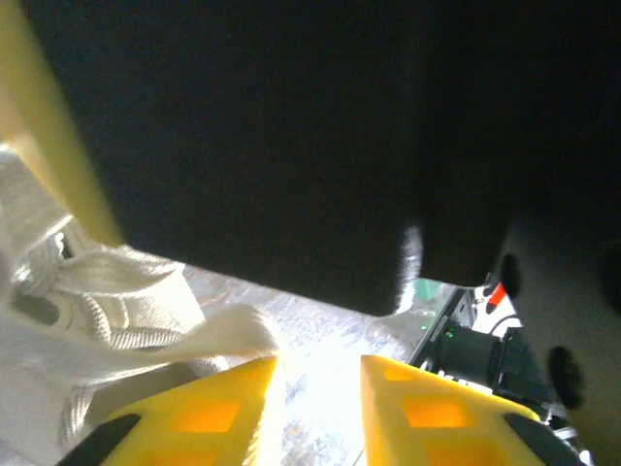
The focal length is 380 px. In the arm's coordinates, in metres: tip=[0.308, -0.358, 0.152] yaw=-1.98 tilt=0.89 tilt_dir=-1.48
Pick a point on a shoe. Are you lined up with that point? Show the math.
Shoe: pixel (104, 325)
Going straight down, the gripper lands at: (195, 326)
Error right in the image ~ -0.034 m
Error up in the image ~ 0.010 m
Image right, in the arm's axes = (cos(yaw), sin(yaw)) = (cos(-1.98), sin(-1.98)) = (-0.398, -0.917)
Image up, in the arm's axes = (-sin(yaw), cos(yaw)) = (0.917, -0.398)
Move = error right * image right + error up * image up = -0.034 * (-0.398, -0.917) + 0.010 * (0.917, -0.398) = (0.023, 0.027) m
New position = tip + move = (0.308, -0.358) + (0.023, 0.027) = (0.331, -0.331) m
Distance to move = sqrt(0.023**2 + 0.027**2) = 0.035 m
Lined up (within 0.02 m)? 0.035 >= 0.02, so no
